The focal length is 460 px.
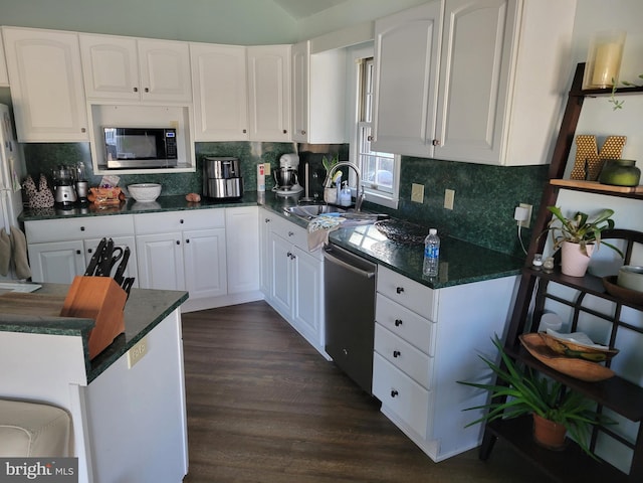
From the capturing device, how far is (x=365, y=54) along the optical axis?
3.40m

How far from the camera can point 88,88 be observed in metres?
3.46

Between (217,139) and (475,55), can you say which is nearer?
(475,55)

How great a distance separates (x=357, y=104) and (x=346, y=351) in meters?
1.91

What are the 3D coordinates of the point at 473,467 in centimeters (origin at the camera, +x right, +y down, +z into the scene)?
(73, 108, 221)

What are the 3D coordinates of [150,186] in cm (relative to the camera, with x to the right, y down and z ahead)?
(-142, -45, 383)

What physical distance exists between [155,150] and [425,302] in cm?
276

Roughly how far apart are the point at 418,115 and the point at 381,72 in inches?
17.5

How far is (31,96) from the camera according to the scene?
3301mm

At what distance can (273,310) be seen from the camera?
3.98 m

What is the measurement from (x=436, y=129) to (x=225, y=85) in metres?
2.21

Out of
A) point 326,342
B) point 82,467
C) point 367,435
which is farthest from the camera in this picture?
point 326,342

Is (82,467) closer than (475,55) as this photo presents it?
Yes

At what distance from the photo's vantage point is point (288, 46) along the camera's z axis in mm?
3824

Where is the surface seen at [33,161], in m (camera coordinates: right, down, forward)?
(-2.26, -0.63, 3.62)

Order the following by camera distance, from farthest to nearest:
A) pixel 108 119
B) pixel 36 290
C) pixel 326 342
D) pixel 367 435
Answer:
pixel 108 119 → pixel 326 342 → pixel 367 435 → pixel 36 290

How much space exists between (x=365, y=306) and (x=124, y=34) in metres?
2.98

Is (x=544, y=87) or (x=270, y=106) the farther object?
(x=270, y=106)

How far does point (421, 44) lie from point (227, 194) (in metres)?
2.15

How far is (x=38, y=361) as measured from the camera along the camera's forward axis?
4.19 feet

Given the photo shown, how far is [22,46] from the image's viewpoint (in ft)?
10.6

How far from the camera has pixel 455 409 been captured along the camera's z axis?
224 centimetres

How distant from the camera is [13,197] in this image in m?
3.10
